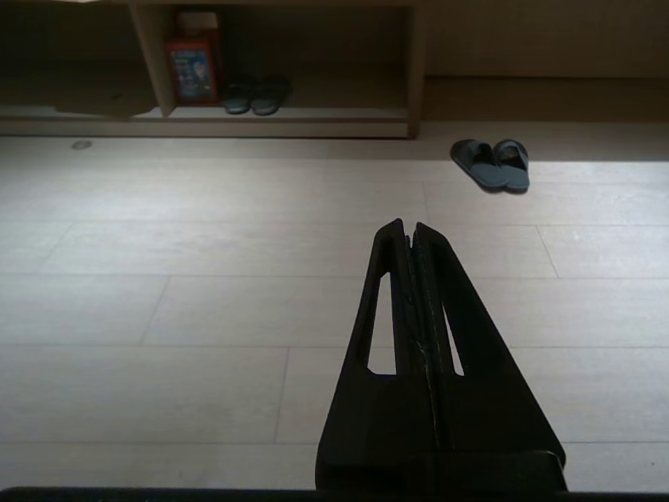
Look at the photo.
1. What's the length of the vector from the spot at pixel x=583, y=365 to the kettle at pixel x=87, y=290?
No kettle visible
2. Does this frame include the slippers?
Yep
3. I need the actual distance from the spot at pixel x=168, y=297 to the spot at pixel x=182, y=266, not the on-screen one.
0.10 m
